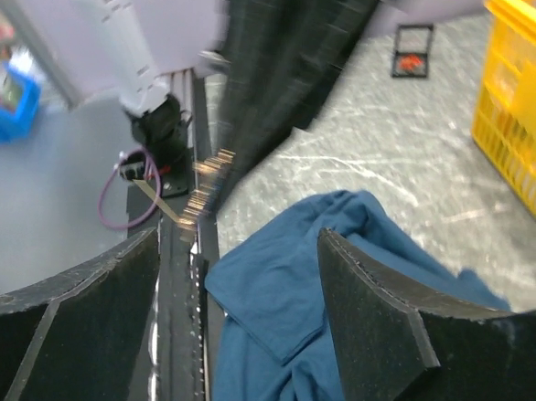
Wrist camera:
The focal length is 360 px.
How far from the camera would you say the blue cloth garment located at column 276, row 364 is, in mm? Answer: Approx. 431 millimeters.
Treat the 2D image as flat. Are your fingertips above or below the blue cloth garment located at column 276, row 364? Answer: Above.
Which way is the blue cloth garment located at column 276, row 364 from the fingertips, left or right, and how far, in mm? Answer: 37 millimeters to the right.
